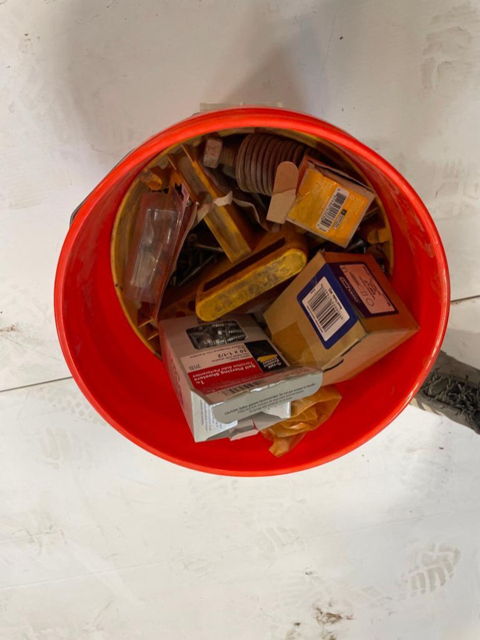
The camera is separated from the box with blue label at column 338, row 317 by 56.0 cm.
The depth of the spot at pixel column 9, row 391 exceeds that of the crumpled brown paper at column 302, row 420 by 14.0 cm.
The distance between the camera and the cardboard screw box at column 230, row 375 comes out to 57.3 cm.
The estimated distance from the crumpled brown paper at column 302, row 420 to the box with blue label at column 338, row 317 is 11.0 cm.
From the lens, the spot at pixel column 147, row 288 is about 63.1 cm away.
